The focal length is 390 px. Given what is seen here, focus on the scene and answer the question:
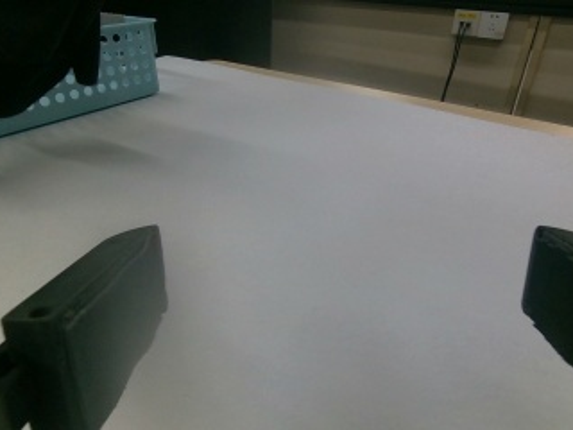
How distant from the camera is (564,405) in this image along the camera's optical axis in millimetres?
144

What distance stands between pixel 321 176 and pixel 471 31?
1.270 meters

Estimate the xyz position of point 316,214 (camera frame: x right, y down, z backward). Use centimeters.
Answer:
(2.0, -0.1, -26.1)

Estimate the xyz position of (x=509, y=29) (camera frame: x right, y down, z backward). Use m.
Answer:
(0.723, -0.601, -1.211)

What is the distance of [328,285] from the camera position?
0.671 feet

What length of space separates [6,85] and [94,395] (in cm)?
27.8

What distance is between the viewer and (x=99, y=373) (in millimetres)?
67

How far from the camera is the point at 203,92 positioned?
49.1cm

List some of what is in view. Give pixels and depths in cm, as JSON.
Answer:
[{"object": "dark cloth", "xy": [11, 54], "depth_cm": 24.6}, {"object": "basket", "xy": [122, 68], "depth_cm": 44.4}]

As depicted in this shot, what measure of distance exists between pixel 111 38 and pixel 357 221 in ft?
1.125

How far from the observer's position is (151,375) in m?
0.165

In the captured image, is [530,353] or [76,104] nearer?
[530,353]

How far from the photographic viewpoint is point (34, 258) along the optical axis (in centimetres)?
23.2

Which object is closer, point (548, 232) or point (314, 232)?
point (548, 232)

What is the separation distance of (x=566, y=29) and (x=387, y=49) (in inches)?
22.57

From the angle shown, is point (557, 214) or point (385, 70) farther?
point (385, 70)

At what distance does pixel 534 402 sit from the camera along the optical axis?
0.147 metres

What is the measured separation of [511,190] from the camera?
278 millimetres
